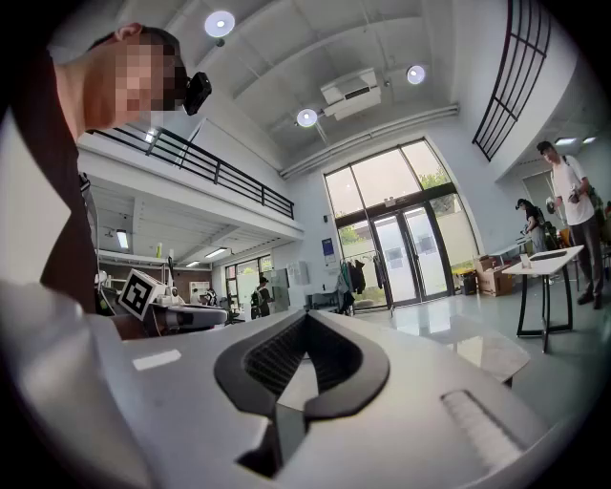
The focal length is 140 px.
Depth estimate for the spot at (313, 192), please.
(A) 4.28 m (B) 7.95 m
A
Is the spot at (427, 254) out past 1.5 m from the camera?
(A) Yes (B) No
A
Estimate the depth separation of the spot at (412, 237) relative to the spot at (423, 310).
(A) 0.80 m (B) 1.32 m
A
